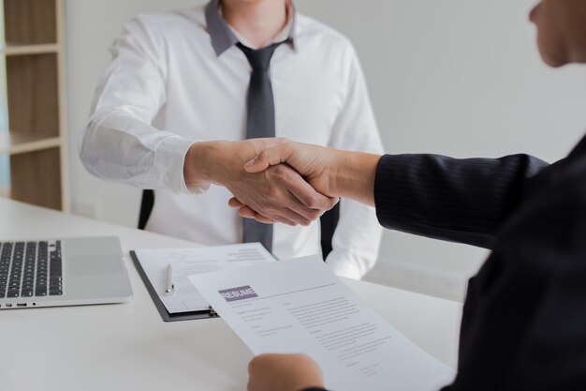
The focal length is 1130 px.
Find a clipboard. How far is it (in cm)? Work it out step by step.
Pixel: (160, 303)
Endpoints: (130, 256), (218, 317)
Size in the image = √((218 - 130)² + (317 - 256)²) = 107 px
True size ≈ 16.2 cm
Depth = focal length × true size / size in the image = 1130 × 16.2 / 107 = 171.1 cm
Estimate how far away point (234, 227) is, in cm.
227.8
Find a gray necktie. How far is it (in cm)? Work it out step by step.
Pixel: (260, 123)
Endpoints: (258, 241), (262, 48)
Size in the image = √((262 - 258)² + (241 - 48)²) = 193 px
True size ≈ 38.6 cm
Depth = focal length × true size / size in the image = 1130 × 38.6 / 193 = 226.0 cm
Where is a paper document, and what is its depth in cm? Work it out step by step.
Pixel: (193, 267)
Endpoints: (150, 280), (266, 250)
Size in the image = √((266 - 150)² + (280 - 250)²) = 120 px
True size ≈ 19.9 cm
Depth = focal length × true size / size in the image = 1130 × 19.9 / 120 = 187.4 cm
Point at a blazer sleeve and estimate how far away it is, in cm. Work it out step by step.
Pixel: (451, 195)
Endpoints: (374, 199), (530, 189)
Size in the image = √((530 - 374)² + (199 - 189)²) = 156 px
True size ≈ 24.0 cm
Depth = focal length × true size / size in the image = 1130 × 24.0 / 156 = 173.8 cm
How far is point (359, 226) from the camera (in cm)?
229.5
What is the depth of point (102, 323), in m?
1.67
